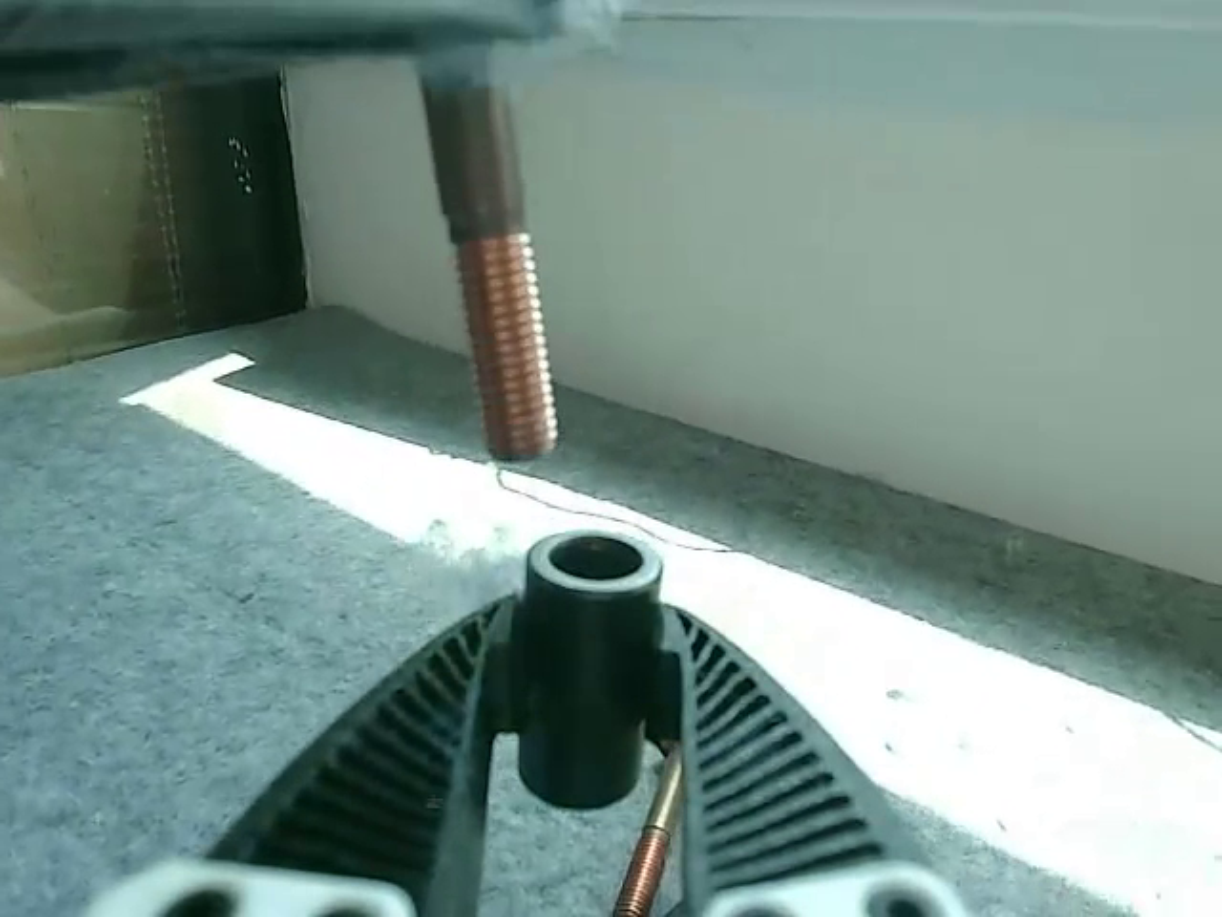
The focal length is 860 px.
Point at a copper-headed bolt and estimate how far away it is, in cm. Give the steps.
Pixel: (468, 115)
Edges: (463, 84), (523, 458)
Size in the image = √((523 − 463)² + (458 − 84)²) = 379 px
True size ≈ 4.5 cm
Depth = focal length × true size / size in the image = 860 × 4.5 / 379 = 10.2 cm
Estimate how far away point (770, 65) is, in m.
0.457
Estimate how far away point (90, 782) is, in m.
0.280
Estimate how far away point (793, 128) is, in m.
0.462
